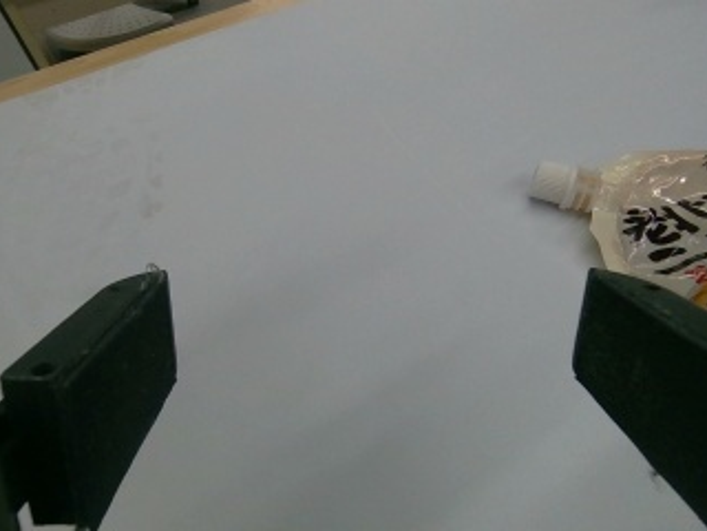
Which has the larger distance to the camera, point 401,54 or point 535,310?
Point 401,54.

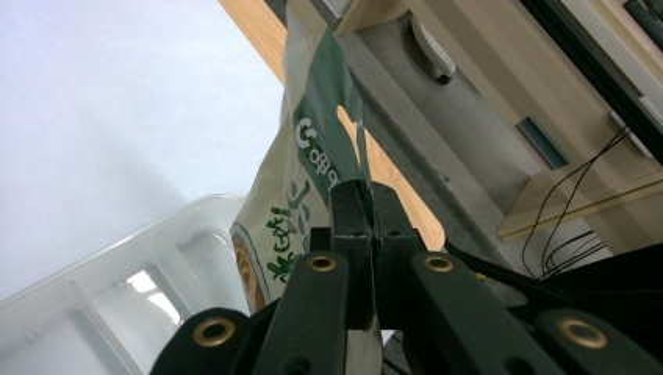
Which has the larger distance to the camera, point 479,155 or point 643,92?
Point 479,155.

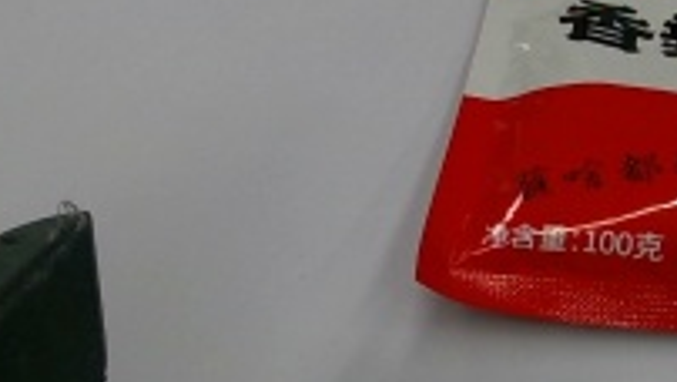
Which has the larger distance to the camera, point 356,41 or point 588,276?
Point 356,41.

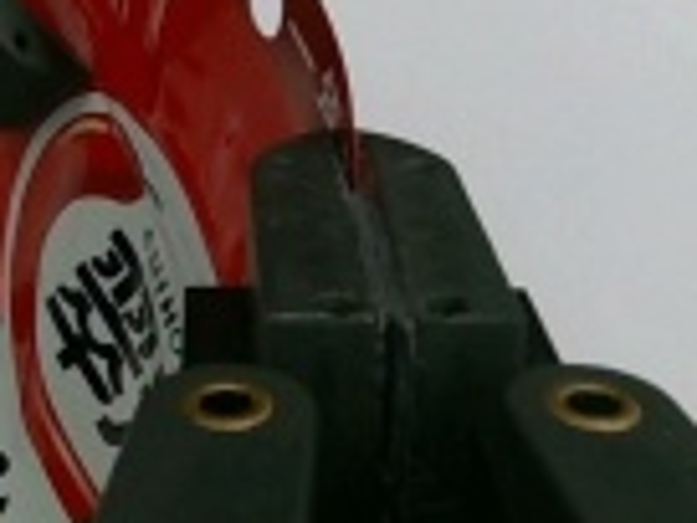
Which has the larger distance to the camera, point 64,433 or point 325,346?
Point 64,433.

